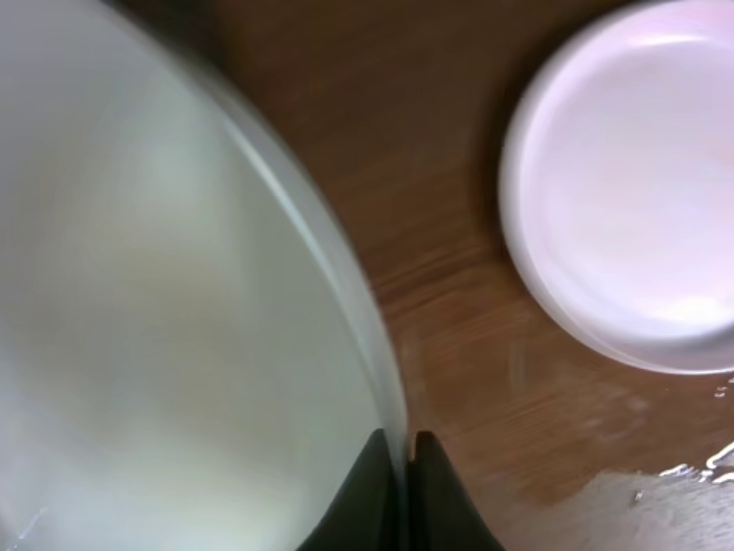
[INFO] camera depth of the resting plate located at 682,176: 250 millimetres
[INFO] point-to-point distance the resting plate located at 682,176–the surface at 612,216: 42 millimetres
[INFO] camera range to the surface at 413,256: 271 millimetres
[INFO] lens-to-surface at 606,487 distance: 261 millimetres
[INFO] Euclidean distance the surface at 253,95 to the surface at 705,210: 254 millimetres
